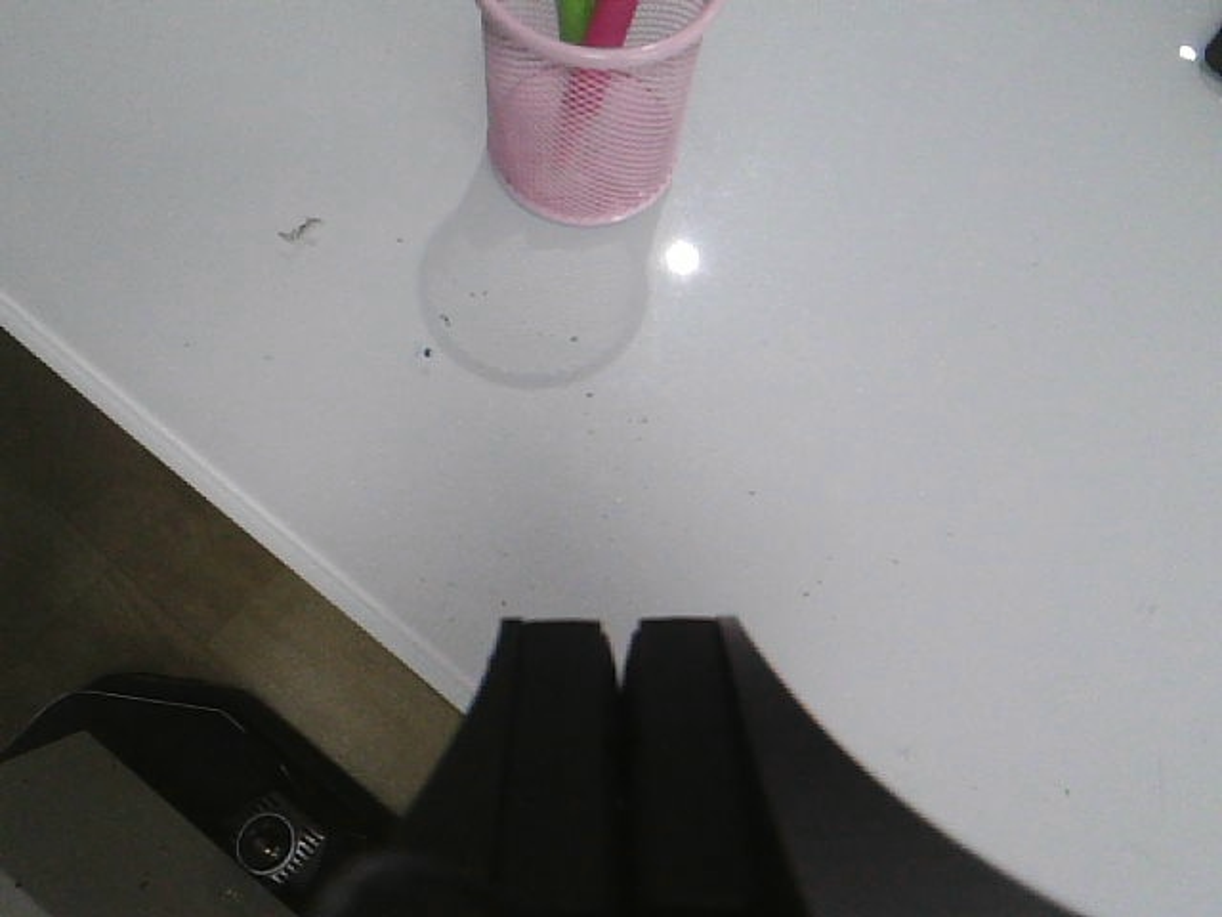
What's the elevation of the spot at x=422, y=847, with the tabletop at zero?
0.250 metres.
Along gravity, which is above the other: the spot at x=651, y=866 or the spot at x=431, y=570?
The spot at x=651, y=866.
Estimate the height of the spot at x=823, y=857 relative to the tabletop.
0.256 metres.
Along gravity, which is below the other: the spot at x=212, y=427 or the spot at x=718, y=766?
The spot at x=212, y=427.
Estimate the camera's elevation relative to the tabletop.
0.336 metres.
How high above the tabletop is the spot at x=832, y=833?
0.254 metres.
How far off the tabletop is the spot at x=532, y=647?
0.226 metres.
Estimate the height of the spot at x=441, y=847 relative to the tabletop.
0.250 metres.
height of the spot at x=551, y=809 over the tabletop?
0.247 metres.
